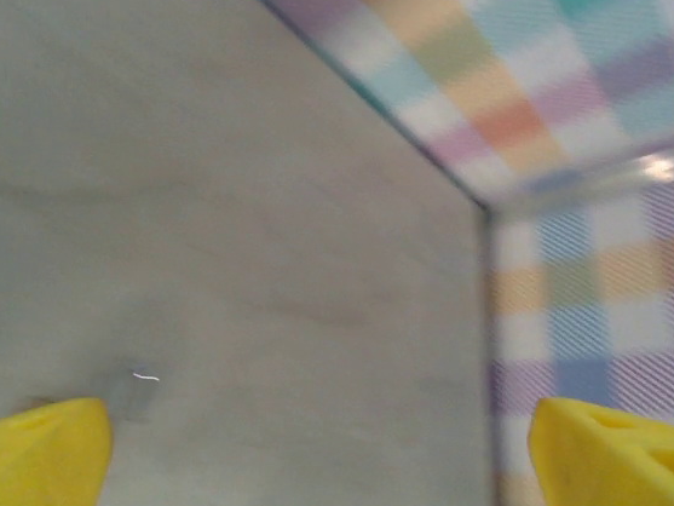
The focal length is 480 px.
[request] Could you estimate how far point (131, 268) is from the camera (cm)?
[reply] 35 centimeters
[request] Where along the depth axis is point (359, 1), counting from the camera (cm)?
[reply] 58 centimeters
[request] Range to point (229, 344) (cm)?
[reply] 40 centimeters
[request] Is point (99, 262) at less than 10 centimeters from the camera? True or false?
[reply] False
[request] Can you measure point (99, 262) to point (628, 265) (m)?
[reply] 0.77 meters
